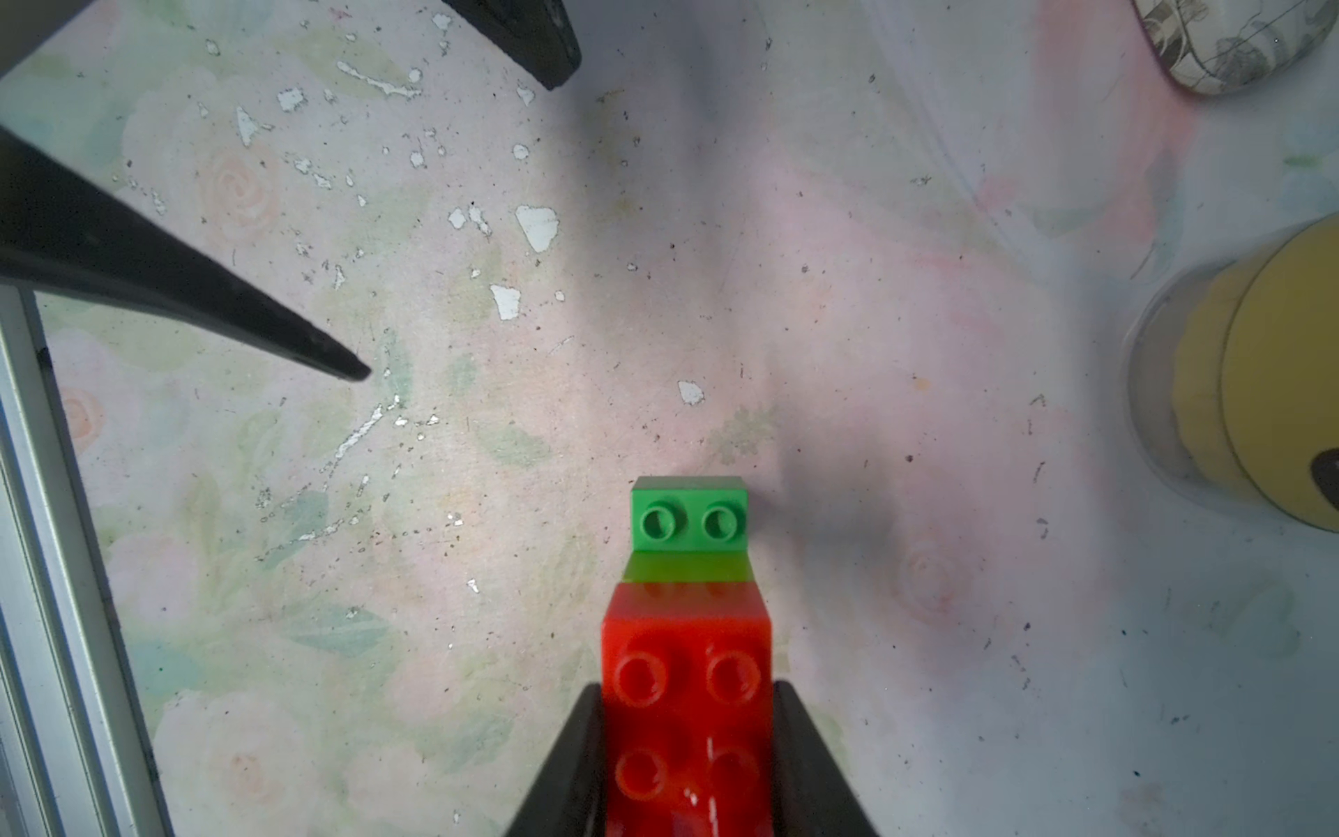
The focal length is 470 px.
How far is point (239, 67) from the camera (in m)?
0.22
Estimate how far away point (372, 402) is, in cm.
22.8
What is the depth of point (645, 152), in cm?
22.0
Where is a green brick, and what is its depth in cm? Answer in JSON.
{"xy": [690, 513], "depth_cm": 10.9}
